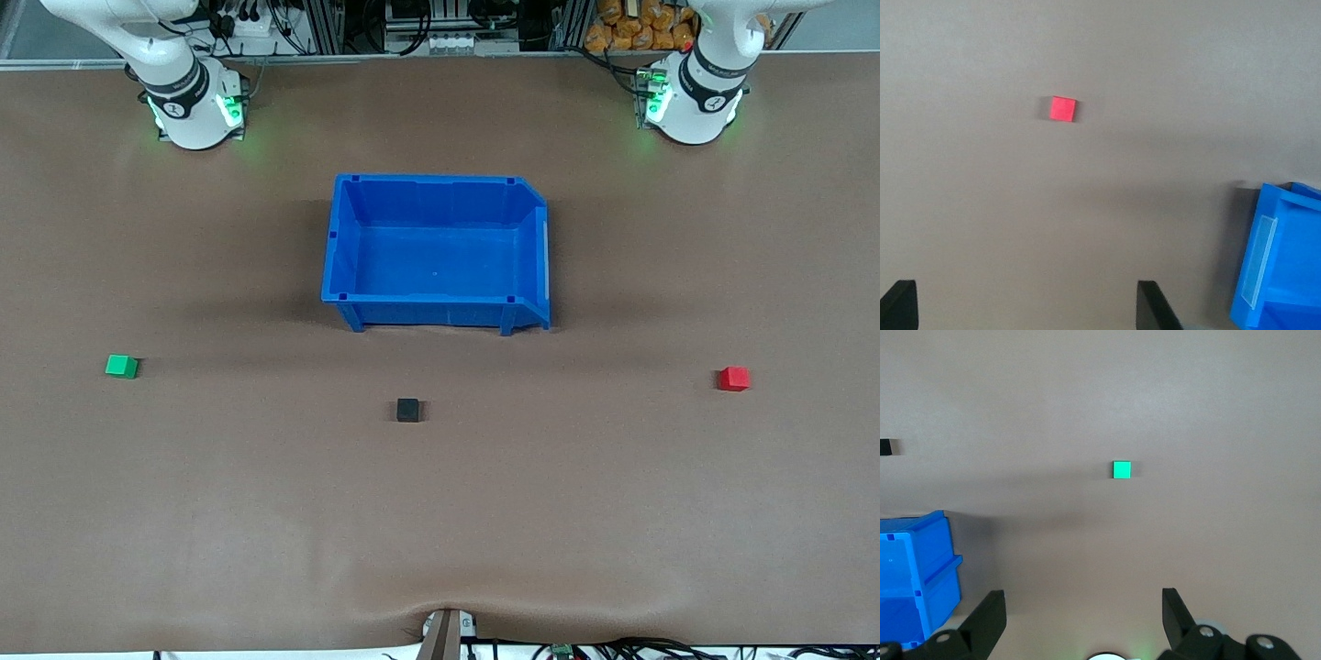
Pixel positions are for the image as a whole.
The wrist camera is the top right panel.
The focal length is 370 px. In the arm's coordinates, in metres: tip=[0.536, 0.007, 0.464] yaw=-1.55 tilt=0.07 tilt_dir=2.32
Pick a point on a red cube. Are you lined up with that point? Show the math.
Red cube: at (1063, 108)
Where the gripper would land: (1059, 164)
Gap right in the image ~ 0.009 m
Gap up in the image ~ 0.092 m
Image right, in the arm's axes = (cos(yaw), sin(yaw)) = (cos(-1.55), sin(-1.55)) = (0.021, -1.000)
Image up, in the arm's axes = (-sin(yaw), cos(yaw)) = (1.000, 0.021)
Move = gap right * image right + gap up * image up = 0.009 * (0.021, -1.000) + 0.092 * (1.000, 0.021) = (0.092, -0.007) m
Goal = tip + move = (0.536, 0.007) + (0.092, -0.007) = (0.628, 0.000) m
Distance to move = sqrt(0.092**2 + (-0.007)**2) = 0.092 m
Lined up (within 0.02 m)? 0.092 >= 0.02, so no
